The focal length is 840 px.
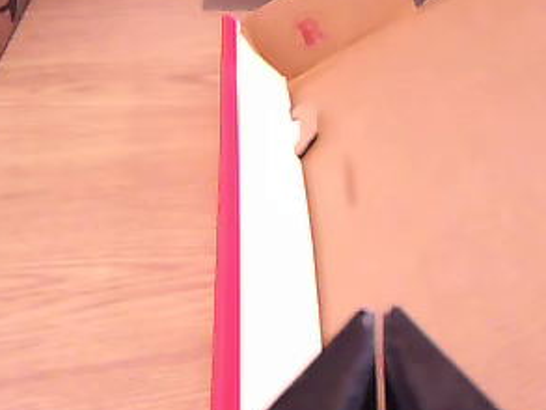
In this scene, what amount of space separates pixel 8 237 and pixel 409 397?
0.289 metres

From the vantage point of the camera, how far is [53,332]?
1.037 feet

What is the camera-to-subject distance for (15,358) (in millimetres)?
306

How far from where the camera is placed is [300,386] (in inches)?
4.15

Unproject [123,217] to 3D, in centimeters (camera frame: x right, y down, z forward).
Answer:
(-6.3, 0.5, 37.2)

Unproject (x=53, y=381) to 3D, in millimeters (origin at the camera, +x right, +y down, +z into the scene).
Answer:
(-73, 59, 297)

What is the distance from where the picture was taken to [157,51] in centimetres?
50.9

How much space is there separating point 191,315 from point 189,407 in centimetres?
4.3

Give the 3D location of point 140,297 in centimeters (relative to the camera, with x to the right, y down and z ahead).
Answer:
(-5.0, 3.5, 33.0)

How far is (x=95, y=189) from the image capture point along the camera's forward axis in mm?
390

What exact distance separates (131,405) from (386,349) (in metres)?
0.186

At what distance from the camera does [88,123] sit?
0.439 metres

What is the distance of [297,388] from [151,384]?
0.646 feet

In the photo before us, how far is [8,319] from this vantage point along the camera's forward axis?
0.323 m

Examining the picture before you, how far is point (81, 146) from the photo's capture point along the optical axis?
422 mm

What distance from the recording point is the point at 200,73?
484mm
